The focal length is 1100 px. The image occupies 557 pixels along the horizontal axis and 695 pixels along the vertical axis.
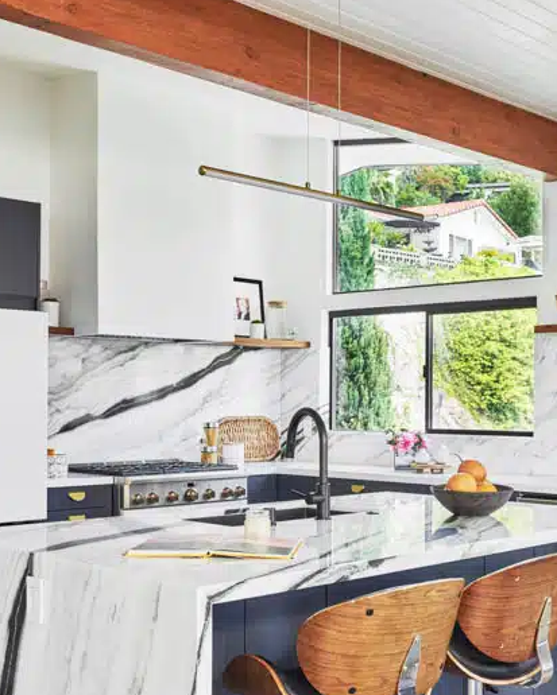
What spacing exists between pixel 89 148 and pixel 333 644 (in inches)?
161

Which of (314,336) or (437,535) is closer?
(437,535)

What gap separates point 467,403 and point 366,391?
805mm

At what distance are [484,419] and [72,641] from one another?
13.4 feet

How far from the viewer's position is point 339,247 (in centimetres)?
730

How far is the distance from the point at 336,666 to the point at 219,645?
1.60ft

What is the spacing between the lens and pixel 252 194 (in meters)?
7.30

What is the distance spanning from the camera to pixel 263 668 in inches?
101

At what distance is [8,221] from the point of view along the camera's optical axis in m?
5.56

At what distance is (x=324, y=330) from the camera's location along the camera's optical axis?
285 inches

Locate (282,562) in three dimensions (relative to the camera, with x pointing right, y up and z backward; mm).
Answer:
(10, -532, -2692)

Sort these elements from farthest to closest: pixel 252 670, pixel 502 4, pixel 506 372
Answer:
pixel 506 372 → pixel 502 4 → pixel 252 670

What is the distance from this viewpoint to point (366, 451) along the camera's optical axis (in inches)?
276

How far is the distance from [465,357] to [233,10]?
3.06 metres

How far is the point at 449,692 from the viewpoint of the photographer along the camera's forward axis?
351 cm

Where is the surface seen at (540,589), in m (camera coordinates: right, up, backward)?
(0.72, -0.66, -2.94)

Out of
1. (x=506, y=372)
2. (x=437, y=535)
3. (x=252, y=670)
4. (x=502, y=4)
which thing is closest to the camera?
(x=252, y=670)

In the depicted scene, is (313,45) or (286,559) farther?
(313,45)

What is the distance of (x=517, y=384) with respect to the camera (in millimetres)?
6320

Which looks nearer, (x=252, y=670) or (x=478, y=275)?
(x=252, y=670)

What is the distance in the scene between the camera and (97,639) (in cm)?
270

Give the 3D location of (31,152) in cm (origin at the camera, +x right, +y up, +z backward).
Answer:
(-133, 105, -612)

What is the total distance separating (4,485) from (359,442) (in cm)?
258
